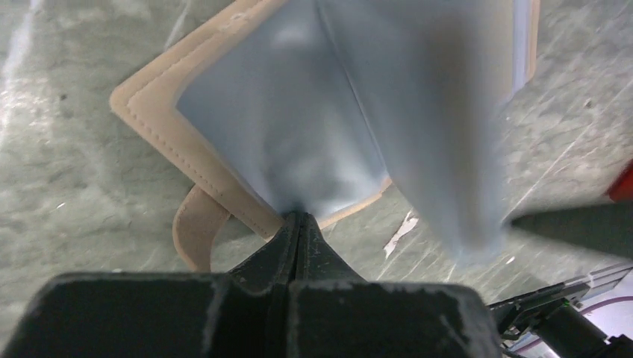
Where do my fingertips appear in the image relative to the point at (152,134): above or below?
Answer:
In the image, the fingertips are below the point at (152,134).
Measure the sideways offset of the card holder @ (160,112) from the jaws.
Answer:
I'd say 4.3 centimetres left.
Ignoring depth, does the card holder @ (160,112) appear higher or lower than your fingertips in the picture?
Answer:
In the picture, the card holder @ (160,112) appears higher than the fingertips.
